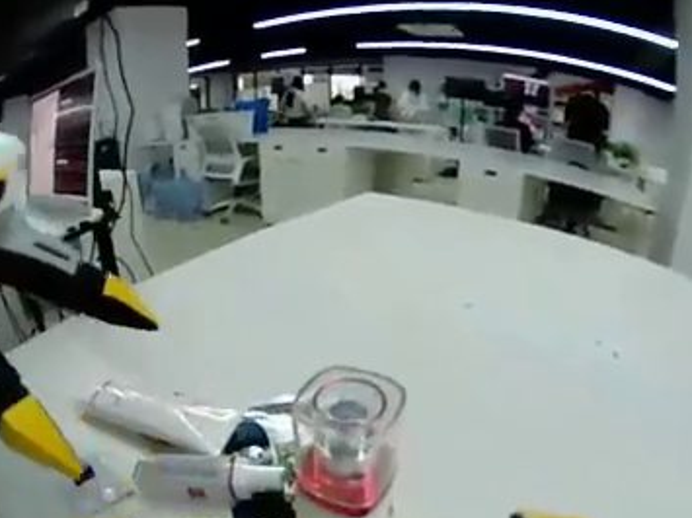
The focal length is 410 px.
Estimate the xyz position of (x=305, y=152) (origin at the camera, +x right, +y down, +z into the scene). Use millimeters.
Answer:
(-289, -785, 2931)

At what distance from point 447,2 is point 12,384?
17.394 ft

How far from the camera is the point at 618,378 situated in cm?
40.7

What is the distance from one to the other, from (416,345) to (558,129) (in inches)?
169.90

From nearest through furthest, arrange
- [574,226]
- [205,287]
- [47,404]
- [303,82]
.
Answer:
1. [47,404]
2. [205,287]
3. [574,226]
4. [303,82]

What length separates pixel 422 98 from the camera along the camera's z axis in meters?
5.113

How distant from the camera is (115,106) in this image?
381.8 centimetres

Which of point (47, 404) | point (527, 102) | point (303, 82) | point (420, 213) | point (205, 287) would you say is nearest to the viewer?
point (47, 404)

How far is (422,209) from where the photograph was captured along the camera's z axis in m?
1.075

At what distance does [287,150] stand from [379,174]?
721 mm

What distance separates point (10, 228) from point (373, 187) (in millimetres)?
3021

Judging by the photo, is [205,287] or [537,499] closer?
[537,499]

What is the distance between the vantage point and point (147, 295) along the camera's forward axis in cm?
59.2

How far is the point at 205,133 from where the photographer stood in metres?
3.500

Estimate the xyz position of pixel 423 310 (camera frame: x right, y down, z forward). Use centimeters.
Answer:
(10.6, 6.8, 54.9)

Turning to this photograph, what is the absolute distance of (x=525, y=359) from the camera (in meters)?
0.444

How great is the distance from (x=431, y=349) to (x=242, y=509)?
284 millimetres

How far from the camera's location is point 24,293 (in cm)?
18.9

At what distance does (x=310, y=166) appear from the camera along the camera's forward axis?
2939 mm

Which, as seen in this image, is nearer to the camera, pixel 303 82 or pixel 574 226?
pixel 574 226

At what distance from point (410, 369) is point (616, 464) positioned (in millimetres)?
242

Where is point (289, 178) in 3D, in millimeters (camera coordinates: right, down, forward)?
(-420, -624, 3069)

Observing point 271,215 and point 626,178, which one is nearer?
point 271,215
